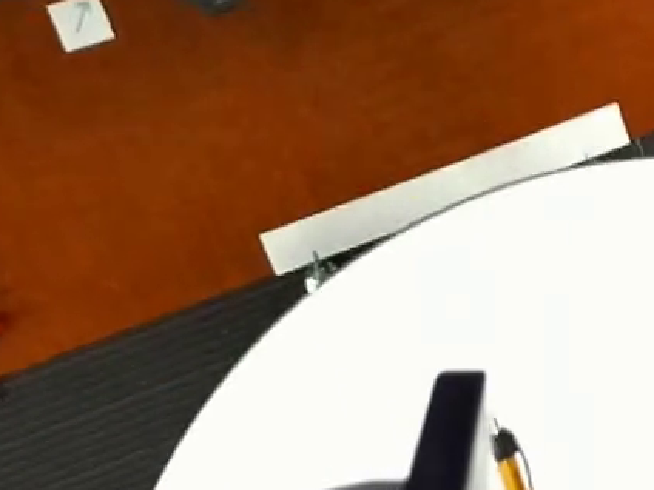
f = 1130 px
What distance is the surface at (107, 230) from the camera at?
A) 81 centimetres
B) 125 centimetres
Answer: B
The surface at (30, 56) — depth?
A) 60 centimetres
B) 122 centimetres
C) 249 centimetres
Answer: B
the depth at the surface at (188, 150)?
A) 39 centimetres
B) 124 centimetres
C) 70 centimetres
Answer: B
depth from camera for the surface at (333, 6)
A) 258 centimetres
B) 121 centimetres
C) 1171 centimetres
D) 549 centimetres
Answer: B
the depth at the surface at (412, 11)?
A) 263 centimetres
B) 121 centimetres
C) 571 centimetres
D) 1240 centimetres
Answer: B
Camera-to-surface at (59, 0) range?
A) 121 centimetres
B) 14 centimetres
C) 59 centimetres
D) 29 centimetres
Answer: A
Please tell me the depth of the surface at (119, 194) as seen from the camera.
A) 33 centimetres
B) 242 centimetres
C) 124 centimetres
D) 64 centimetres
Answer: C
